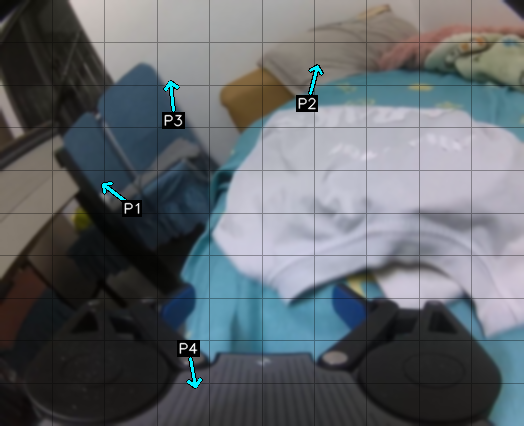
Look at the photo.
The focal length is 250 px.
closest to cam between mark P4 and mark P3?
mark P4
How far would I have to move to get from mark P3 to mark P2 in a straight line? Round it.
0.70 meters
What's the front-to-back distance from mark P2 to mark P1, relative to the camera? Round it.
0.34 meters
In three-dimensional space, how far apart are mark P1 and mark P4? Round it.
1.39 meters
